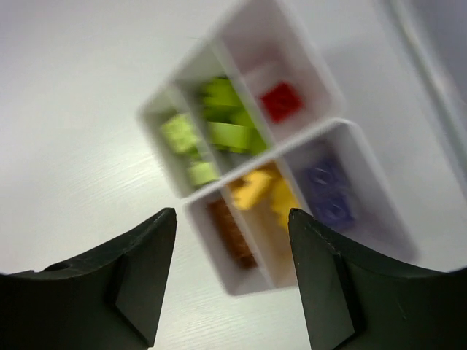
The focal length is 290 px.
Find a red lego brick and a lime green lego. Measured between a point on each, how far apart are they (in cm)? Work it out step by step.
Red lego brick: at (281, 102), depth ≈ 27.7 cm
Lime green lego: at (180, 136), depth ≈ 27.5 cm
Offset across the image ≈ 10.2 cm
Depth offset = 27.7 − 27.5 = 0.2 cm
Distance = √(offset across the image² + depth offset²) = √(10.2² + 0.2²) = 10.2 cm
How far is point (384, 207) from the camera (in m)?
0.178
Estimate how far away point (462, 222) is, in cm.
27.0
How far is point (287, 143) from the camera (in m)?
0.187
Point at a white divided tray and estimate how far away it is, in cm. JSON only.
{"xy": [257, 49], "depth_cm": 24.5}
